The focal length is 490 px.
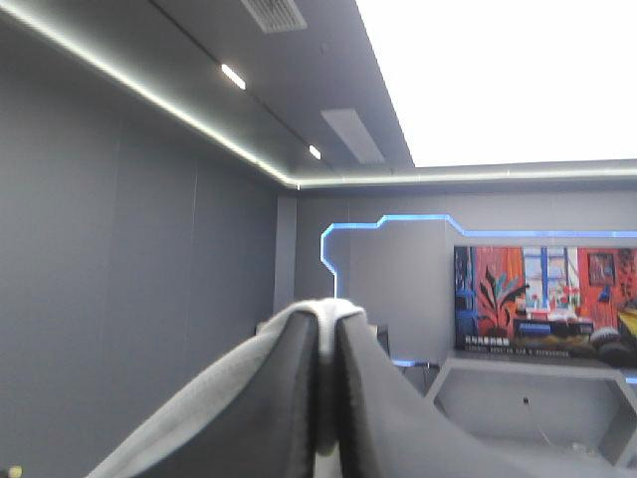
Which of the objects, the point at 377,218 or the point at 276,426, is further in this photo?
the point at 377,218

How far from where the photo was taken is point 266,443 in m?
0.067

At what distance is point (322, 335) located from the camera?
0.351 feet

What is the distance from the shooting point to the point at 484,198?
176.0 cm

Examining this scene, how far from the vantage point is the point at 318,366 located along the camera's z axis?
0.102 meters

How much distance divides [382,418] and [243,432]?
0.021 meters

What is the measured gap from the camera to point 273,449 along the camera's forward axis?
6.5 centimetres

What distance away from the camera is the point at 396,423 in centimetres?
7.2

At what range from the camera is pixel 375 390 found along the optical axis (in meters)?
0.082

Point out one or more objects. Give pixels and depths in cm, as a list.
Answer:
- T-shirt [324,311]: 11.5 cm

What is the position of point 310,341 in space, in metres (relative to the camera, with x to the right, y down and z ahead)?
(-0.002, 0.026, 0.101)

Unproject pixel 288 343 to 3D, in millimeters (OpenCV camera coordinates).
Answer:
(-6, 26, 99)

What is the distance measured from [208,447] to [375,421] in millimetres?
24

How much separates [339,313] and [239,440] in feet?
0.162

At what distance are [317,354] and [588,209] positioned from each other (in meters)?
1.803

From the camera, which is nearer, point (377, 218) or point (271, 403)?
point (271, 403)

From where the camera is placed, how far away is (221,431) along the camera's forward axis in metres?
0.070
